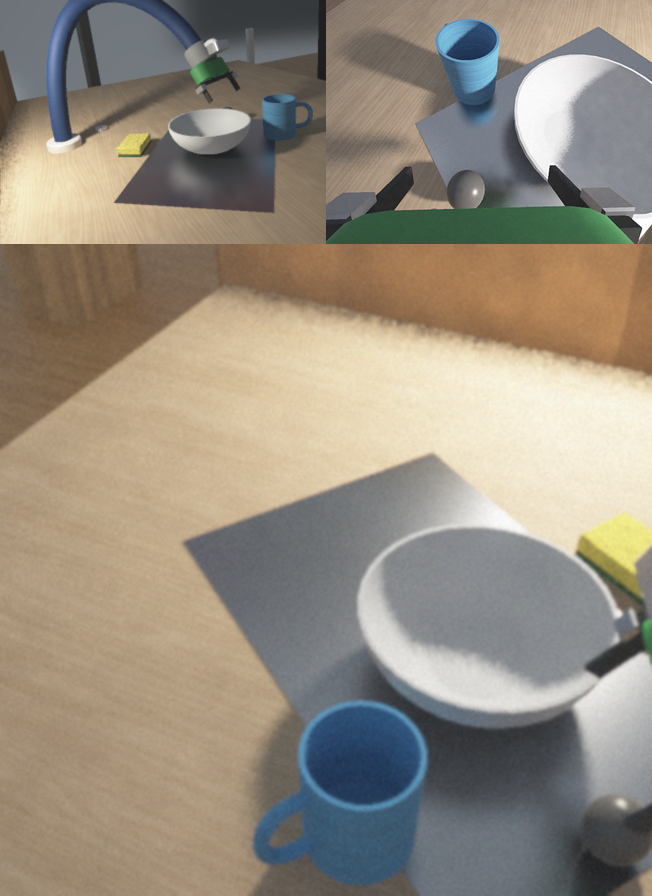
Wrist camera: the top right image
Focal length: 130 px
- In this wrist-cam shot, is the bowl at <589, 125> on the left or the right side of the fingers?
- Pretty sure it's right.
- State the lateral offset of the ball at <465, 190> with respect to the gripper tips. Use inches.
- It's 0.7 inches to the left.
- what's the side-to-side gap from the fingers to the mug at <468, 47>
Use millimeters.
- Just about 20 millimeters to the left.
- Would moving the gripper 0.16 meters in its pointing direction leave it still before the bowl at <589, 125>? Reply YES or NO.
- NO
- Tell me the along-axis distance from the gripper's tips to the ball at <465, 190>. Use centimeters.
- About 2.4 centimeters, forward only.
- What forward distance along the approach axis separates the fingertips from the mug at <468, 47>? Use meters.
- Something like 0.128 meters.
